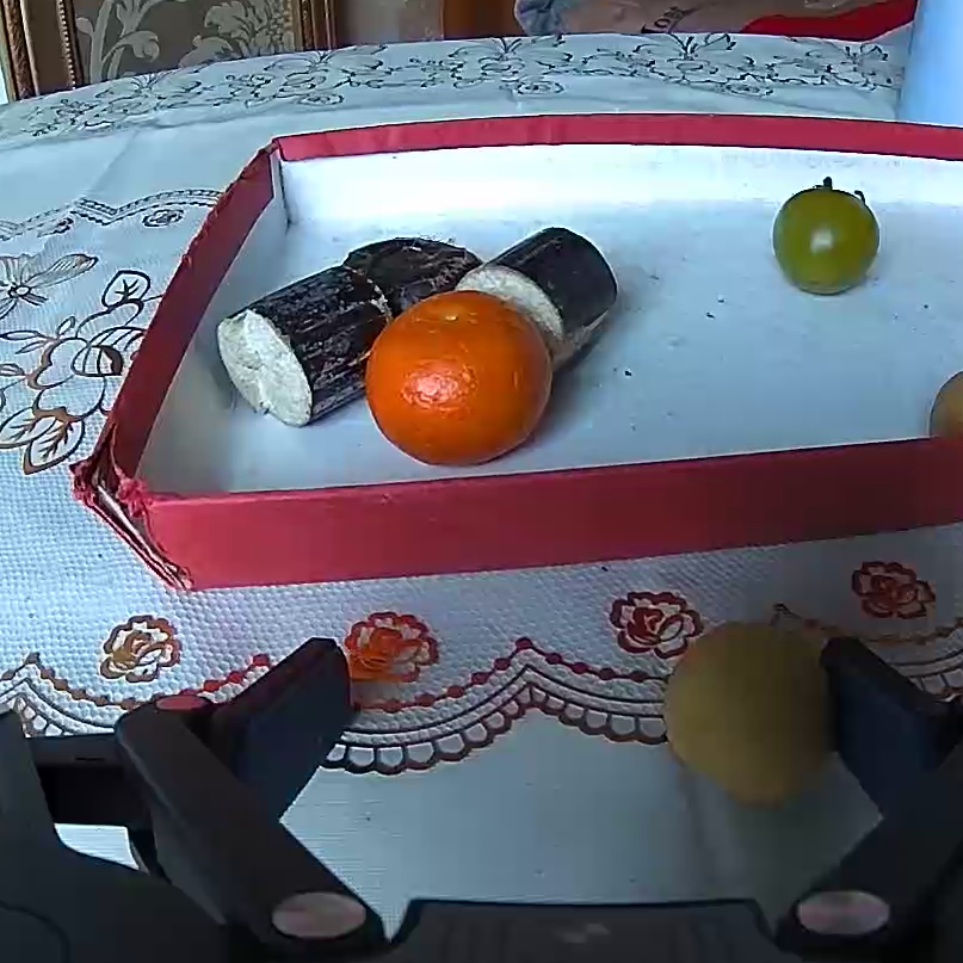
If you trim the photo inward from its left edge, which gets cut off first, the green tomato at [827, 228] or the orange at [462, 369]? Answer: the orange
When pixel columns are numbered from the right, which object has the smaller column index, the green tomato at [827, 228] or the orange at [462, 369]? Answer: the green tomato
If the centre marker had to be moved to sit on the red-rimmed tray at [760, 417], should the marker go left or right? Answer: right
